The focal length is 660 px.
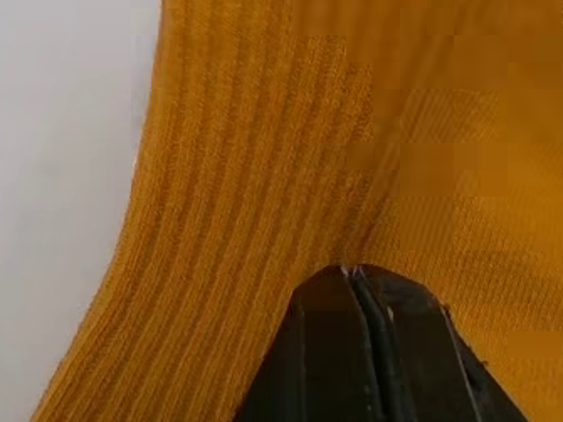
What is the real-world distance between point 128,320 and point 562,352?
6.5cm

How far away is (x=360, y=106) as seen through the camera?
10.4cm

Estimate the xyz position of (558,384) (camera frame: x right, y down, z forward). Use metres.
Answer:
(0.041, 0.026, 0.098)

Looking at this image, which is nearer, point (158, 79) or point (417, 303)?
point (417, 303)

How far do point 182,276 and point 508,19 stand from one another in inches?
2.71

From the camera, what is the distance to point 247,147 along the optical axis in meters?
0.101

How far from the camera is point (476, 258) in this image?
0.329 feet

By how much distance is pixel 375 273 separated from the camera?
0.082 meters

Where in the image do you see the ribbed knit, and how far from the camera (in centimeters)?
(310,41), 10.5 centimeters

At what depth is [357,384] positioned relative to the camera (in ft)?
0.213

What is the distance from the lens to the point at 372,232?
10.0 centimetres

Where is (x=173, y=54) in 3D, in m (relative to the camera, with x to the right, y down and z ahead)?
(-0.017, -0.025, 0.106)

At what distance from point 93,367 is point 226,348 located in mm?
17

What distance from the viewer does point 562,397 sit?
97 millimetres

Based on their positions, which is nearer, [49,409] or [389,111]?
[49,409]

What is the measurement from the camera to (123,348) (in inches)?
3.46
